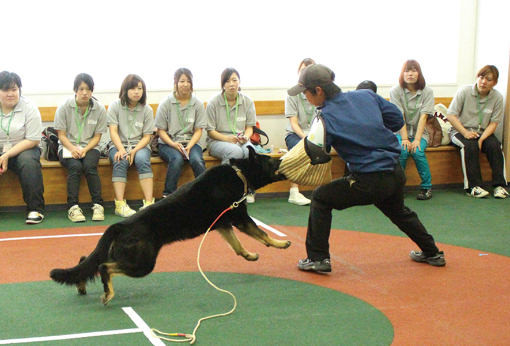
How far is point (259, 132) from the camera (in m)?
7.36
